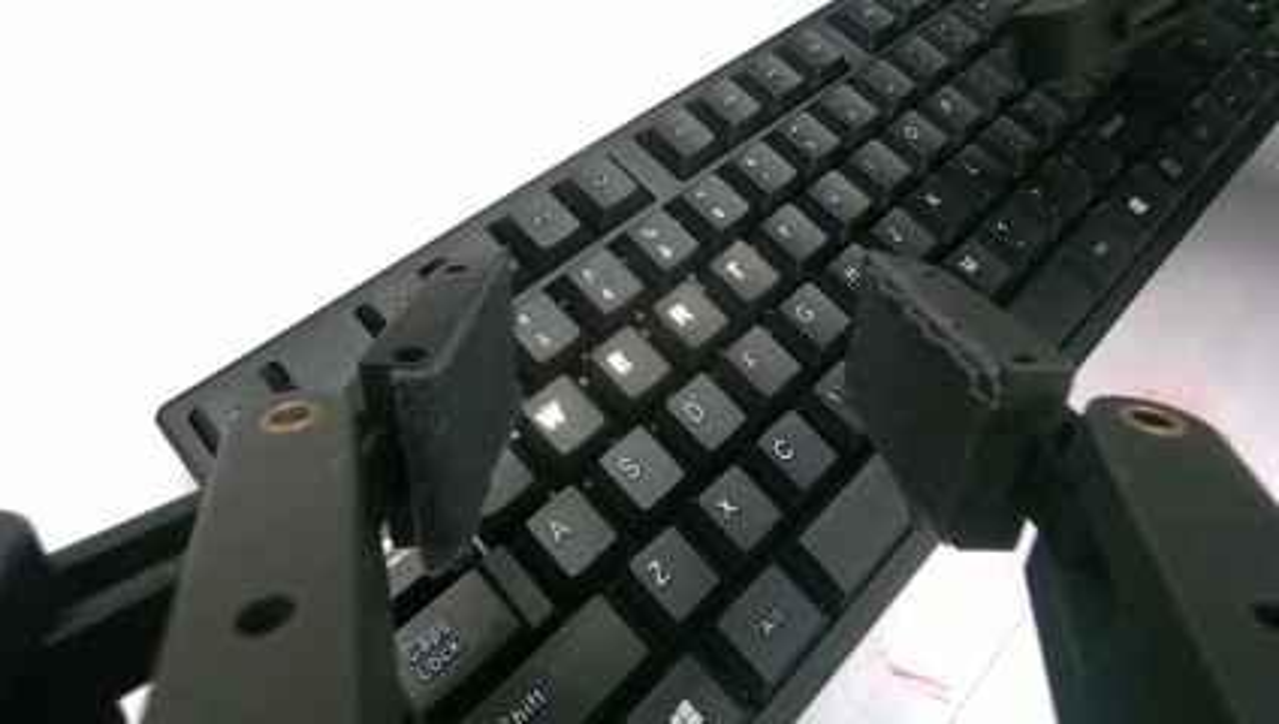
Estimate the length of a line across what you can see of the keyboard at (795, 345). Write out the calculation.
True size ≈ 12.9 cm
Edges: (652, 112), (925, 557)
Size in the image = sqrt((925 - 652)^2 + (557 - 112)^2) = 522 px
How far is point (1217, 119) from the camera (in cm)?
21.1
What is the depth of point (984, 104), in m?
0.197
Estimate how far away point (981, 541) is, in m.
0.081
